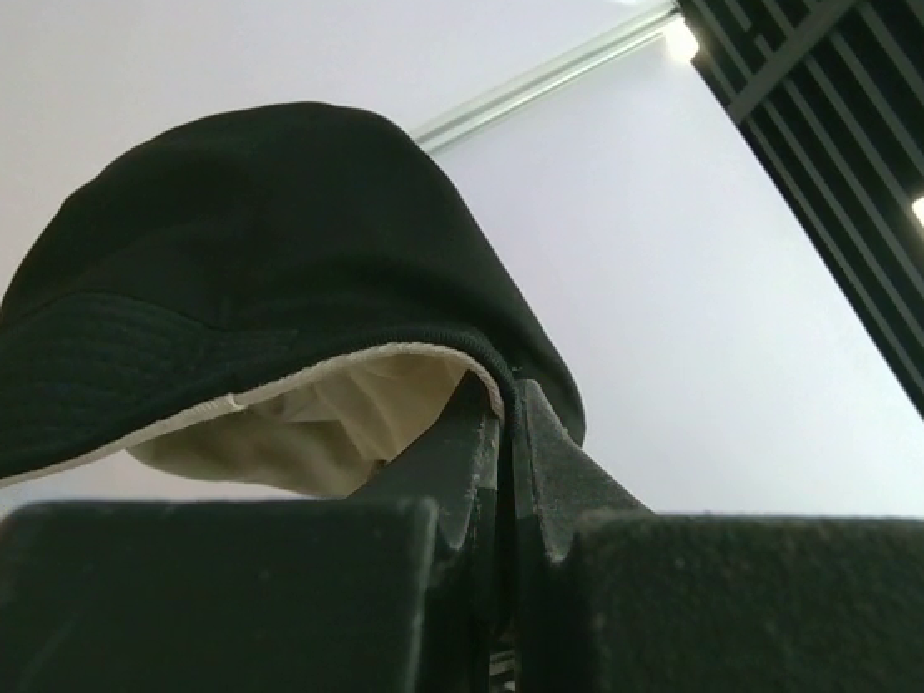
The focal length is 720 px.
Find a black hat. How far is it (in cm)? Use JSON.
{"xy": [260, 301], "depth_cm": 14.8}
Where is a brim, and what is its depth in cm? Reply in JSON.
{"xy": [78, 376], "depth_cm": 12.8}
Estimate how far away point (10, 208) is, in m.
0.55
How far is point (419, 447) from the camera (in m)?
0.10
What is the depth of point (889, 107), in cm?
207.4
